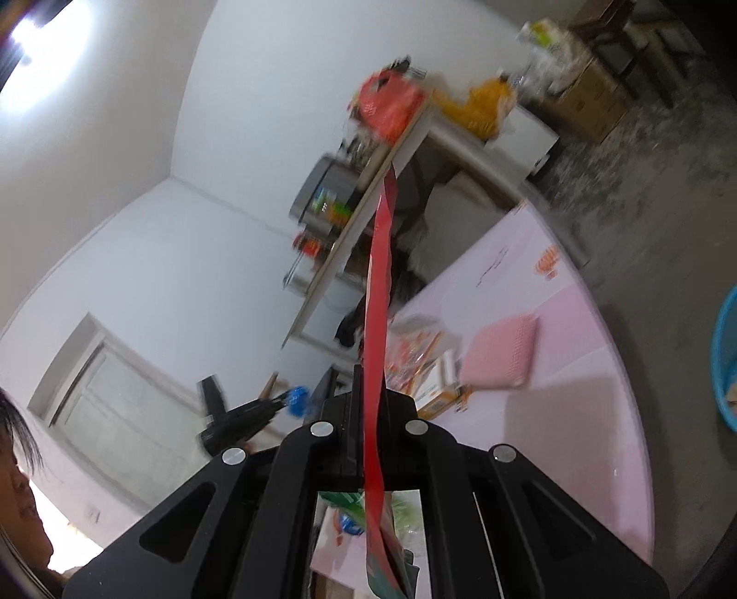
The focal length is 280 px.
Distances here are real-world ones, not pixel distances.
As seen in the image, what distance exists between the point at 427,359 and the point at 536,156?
1.371 meters

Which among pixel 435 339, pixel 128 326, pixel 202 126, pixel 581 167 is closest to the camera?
pixel 435 339

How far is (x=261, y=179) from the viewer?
217.3 centimetres

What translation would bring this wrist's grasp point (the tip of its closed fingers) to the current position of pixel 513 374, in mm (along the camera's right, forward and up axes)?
(153, 130, -36)

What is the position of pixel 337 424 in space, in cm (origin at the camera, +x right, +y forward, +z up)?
(-0.9, 8.4, -3.8)

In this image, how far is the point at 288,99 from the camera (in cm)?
166.1

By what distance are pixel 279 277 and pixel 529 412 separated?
218.9cm

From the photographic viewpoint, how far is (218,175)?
219.6 centimetres

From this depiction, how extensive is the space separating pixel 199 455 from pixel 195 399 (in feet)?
1.263

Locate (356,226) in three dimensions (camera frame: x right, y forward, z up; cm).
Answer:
(-2.7, 85.3, 24.1)

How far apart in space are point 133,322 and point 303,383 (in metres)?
1.265

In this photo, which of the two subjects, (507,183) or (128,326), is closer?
(507,183)

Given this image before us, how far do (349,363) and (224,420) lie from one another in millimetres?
1077

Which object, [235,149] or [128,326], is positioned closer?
[128,326]

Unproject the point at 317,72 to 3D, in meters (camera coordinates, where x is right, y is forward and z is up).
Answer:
(-0.338, 1.492, 1.647)

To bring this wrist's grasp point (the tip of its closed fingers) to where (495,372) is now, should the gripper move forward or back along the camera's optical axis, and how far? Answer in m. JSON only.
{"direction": "forward", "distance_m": 0.149}

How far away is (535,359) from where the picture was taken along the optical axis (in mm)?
266

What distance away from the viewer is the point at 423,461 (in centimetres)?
6.9

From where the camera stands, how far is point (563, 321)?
0.820 feet

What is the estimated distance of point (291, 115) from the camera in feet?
5.734

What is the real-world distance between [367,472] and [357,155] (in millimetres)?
988

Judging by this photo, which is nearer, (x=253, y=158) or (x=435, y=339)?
(x=435, y=339)

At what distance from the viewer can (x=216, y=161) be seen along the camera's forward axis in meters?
2.100

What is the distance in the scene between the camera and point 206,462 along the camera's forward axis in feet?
4.632

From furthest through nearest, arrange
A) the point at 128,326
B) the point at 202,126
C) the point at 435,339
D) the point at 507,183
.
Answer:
1. the point at 202,126
2. the point at 128,326
3. the point at 507,183
4. the point at 435,339

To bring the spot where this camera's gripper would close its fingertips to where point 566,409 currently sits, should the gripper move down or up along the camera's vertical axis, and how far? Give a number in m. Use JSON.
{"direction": "down", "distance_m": 0.058}

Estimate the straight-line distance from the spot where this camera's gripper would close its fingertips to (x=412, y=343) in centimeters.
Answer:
33.0
